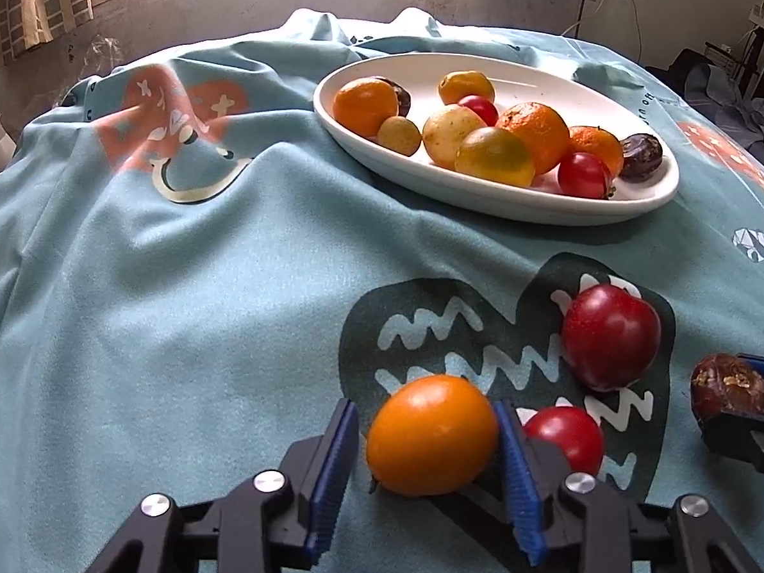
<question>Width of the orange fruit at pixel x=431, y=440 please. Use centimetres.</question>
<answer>3.8 cm.</answer>
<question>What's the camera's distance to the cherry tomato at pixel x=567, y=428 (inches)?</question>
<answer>4.3 in.</answer>
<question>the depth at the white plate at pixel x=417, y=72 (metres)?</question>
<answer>0.301 m.</answer>
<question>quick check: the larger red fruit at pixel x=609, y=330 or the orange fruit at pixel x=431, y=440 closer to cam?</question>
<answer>The orange fruit.</answer>
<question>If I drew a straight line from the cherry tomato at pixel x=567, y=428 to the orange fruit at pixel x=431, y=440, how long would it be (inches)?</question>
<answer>1.7 in.</answer>
